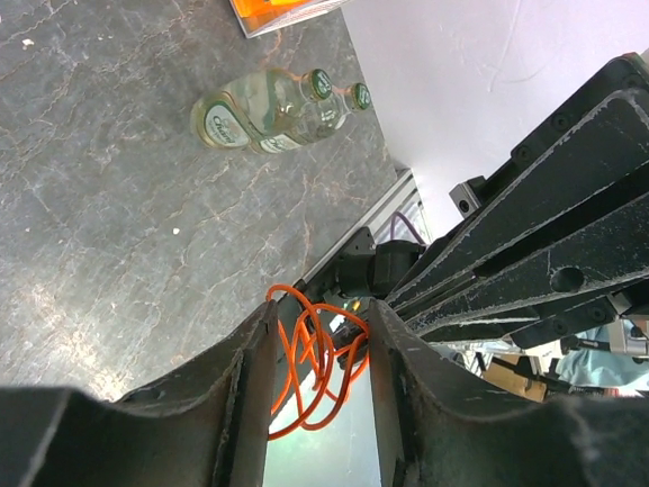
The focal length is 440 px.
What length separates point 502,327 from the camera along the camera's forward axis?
186mm

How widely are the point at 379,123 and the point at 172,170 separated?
0.486 meters

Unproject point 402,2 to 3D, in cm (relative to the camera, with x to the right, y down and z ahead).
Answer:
(12.4, -38.3, 70.1)

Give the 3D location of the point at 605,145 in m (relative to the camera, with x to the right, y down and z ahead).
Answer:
(0.080, -0.028, 0.124)

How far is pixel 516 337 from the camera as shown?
18.9 cm

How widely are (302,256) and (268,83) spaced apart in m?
0.263

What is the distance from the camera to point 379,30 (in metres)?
0.742

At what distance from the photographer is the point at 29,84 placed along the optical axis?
365mm

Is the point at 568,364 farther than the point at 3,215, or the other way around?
the point at 568,364

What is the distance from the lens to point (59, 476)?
0.034 metres

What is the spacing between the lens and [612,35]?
0.600 meters

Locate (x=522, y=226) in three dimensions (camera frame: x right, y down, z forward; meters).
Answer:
(0.063, -0.005, 0.139)

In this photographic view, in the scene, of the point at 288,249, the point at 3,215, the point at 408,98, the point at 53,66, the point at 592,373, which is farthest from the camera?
the point at 592,373

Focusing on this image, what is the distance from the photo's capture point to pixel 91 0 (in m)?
0.409

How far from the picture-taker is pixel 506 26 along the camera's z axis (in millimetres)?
652

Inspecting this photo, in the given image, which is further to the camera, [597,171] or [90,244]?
[90,244]

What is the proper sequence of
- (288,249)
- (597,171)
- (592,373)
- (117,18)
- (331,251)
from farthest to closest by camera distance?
1. (592,373)
2. (331,251)
3. (288,249)
4. (117,18)
5. (597,171)

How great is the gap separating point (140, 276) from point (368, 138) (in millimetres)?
471

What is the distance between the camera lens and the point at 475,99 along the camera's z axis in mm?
734

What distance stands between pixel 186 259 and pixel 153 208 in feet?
0.207

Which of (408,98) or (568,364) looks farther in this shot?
(568,364)

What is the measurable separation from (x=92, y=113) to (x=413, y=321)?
38.1 centimetres

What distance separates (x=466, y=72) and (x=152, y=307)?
598mm
